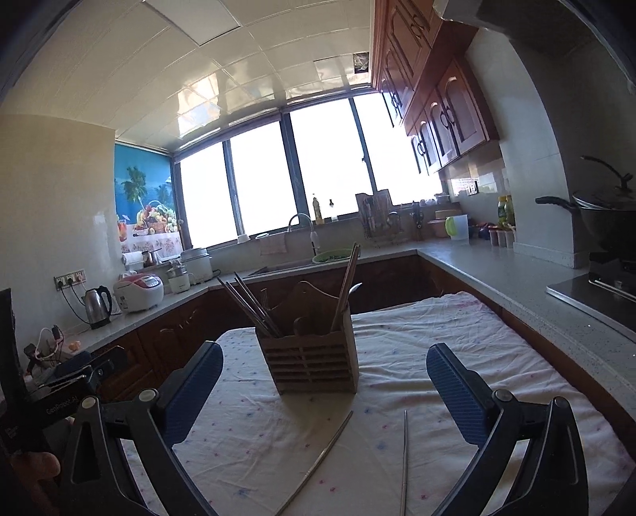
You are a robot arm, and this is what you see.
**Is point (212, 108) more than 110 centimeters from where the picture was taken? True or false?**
True.

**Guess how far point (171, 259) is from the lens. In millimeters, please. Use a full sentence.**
Measured from the camera, point (171, 259) is 2034 millimeters away.

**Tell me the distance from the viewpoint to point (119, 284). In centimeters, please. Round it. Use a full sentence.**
The distance from the camera to point (119, 284) is 109 centimeters.

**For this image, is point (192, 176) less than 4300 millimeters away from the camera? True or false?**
True.

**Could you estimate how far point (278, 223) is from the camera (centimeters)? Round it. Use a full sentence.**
Point (278, 223) lies at roughly 223 centimeters from the camera.

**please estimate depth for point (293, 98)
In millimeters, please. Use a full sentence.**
From where the picture was taken, point (293, 98) is about 1897 millimeters away.

